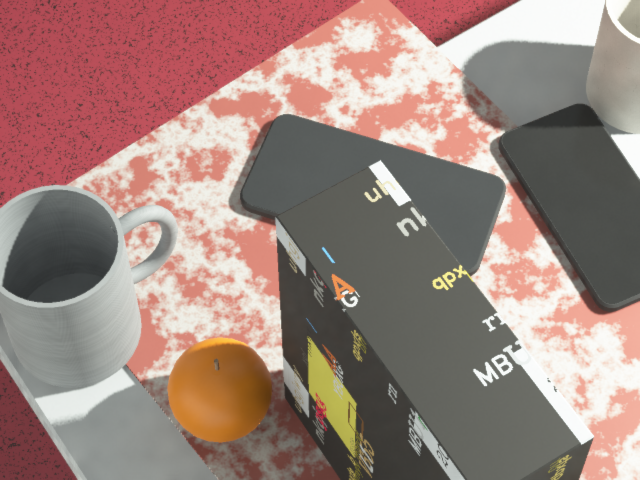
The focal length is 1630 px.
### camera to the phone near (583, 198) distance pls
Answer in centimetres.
104.3 centimeters.

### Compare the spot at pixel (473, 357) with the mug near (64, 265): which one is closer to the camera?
The spot at pixel (473, 357).

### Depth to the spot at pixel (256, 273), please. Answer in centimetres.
102.6 centimeters.

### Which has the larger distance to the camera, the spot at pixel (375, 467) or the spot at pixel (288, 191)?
The spot at pixel (288, 191).

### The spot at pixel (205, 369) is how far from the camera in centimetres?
93.0 centimeters.

